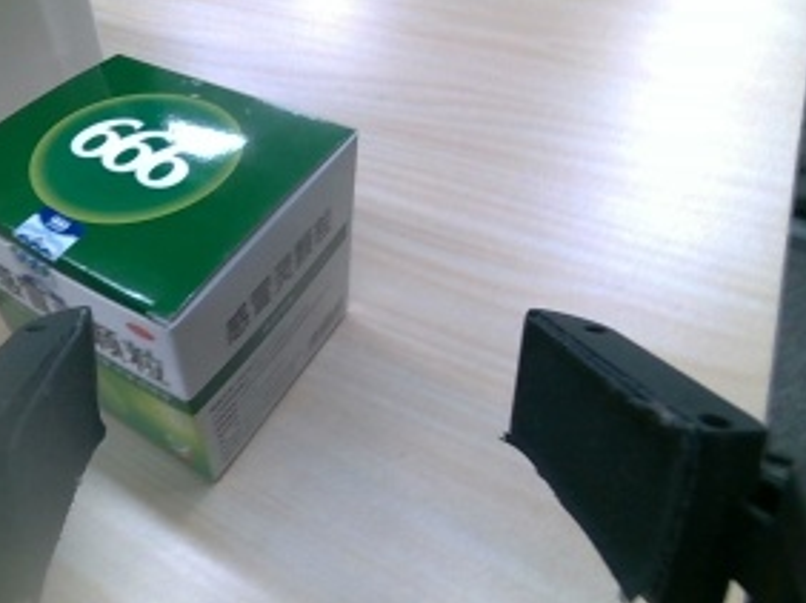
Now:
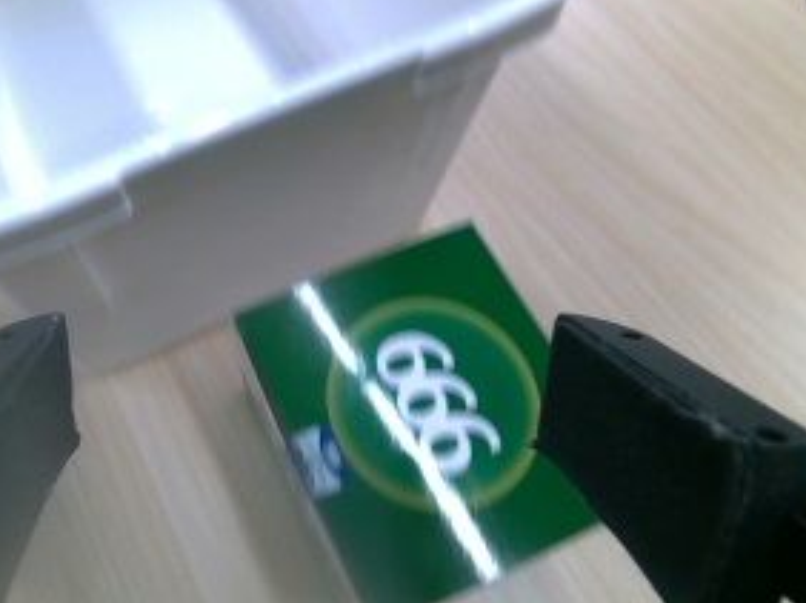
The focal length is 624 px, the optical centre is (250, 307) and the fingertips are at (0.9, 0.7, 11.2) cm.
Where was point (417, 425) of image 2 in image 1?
[128, 170]
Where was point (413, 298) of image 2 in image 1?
[91, 105]
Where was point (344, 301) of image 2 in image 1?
[25, 129]
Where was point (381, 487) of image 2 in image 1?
[114, 221]
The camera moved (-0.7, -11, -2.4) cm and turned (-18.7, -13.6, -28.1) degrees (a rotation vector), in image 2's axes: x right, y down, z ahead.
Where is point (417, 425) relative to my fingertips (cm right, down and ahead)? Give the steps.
Same point in image 1: (128, 170)
Lens distortion: small
Corrected for the turn = (128, 170) rotated by (18.7, 13.6, 28.1) degrees = (411, -72)
Parallax in y = -72 − 425 = -497 px
Pixels from centre = -72 − 307 = -379 px
Depth = (focal length × move down − pixels from centre × move ahead) / parallax = (624 × (-11) − (-379) × (-2.4)) / (-497) = (-6864 − 909.6) / (-497) = -7773.6 / (-497) = 15.6 cm
Right of the camera = (x − centre x) × depth / focal length = (417 − 250) × 15.6 / 624 = 4.2 cm
Down from the camera = (y − centre y) × depth / focal length = (425 − 307) × 15.6 / 624 = 2.9 cm
Offset = (right, down, depth) − fingertips = (4.2, 2.9, 15.6) − (0.9, 0.7, 11.2) = (3.3, 2.2, 4.4) cm
Would the fingertips close on that exact spot? no
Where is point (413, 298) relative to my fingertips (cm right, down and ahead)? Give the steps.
Same point in image 1: (91, 105)
Lens distortion: small
Corrected for the turn = (91, 105) rotated by (18.7, 13.6, 28.1) degrees = (411, -171)
Parallax in y = -171 − 298 = -469 px
Pixels from centre = -171 − 307 = -478 px
Depth = (focal length × move down − pixels from centre × move ahead) / parallax = (624 × (-11) − (-478) × (-2.4)) / (-469) = (-6864 − 1147.2) / (-469) = -8011.2 / (-469) = 17.1 cm
Right of the camera = (x − centre x) × depth / focal length = (413 − 250) × 17.1 / 624 = 4.5 cm
Down from the camera = (y − centre y) × depth / focal length = (298 − 307) × 17.1 / 624 = -0.2 cm
Offset = (right, down, depth) − fingertips = (4.5, -0.2, 17.1) − (0.9, 0.7, 11.2) = (3.6, -0.9, 5.9) cm
Would the fingertips close on that exact spot? no
